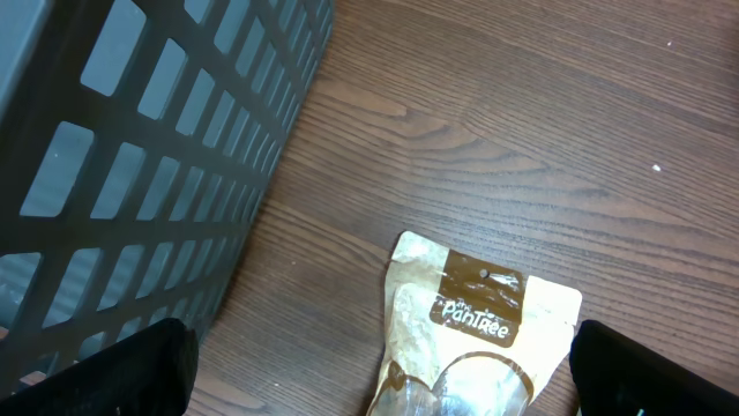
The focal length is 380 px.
estimated depth of the pouch:
0.30m.
d(the brown label at (x=476, y=303), the pouch at (x=462, y=351)):
0.04m.
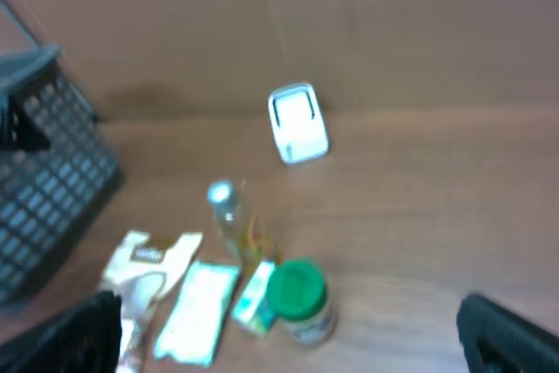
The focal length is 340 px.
estimated depth of the jar:
0.35m.
d(the scanner at (x=298, y=123), the jar at (x=300, y=295)):
0.34m.
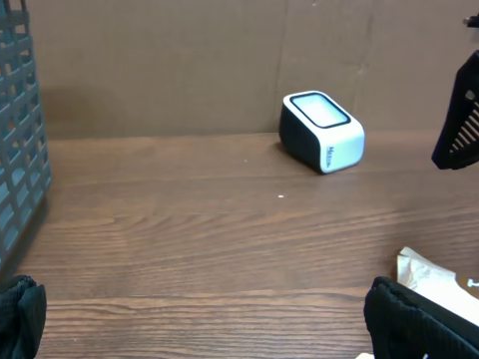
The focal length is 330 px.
estimated depth of the pouch:
0.26m.
d(the pouch at (x=458, y=284), the scanner at (x=323, y=130)):
0.26m.
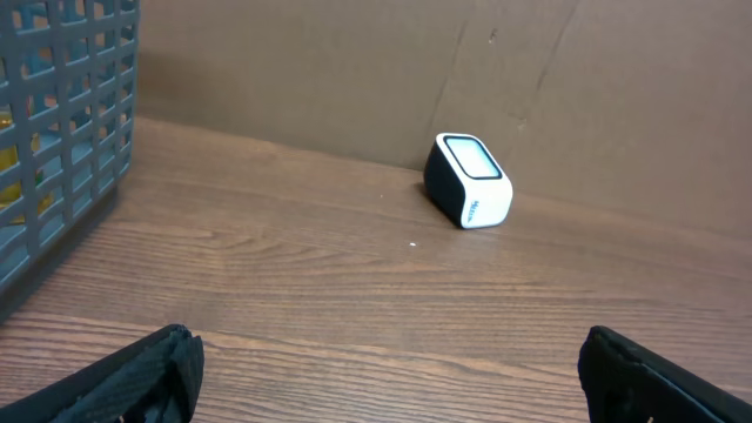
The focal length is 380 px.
estimated depth of the scanner:
0.49m.
